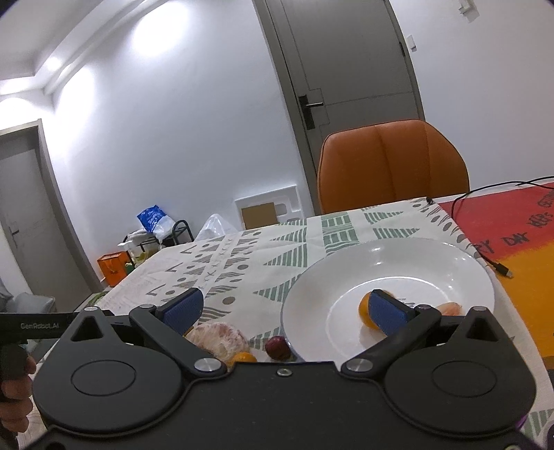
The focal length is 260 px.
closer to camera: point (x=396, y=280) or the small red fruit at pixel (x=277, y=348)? The small red fruit at pixel (x=277, y=348).
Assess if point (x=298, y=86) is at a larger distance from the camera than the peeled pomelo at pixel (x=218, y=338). Yep.
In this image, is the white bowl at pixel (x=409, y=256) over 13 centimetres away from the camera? Yep.
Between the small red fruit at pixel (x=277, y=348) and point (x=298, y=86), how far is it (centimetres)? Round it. 166 centimetres.
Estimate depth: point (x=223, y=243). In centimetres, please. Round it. 57 centimetres.
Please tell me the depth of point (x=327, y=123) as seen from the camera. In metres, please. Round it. 1.58 metres.
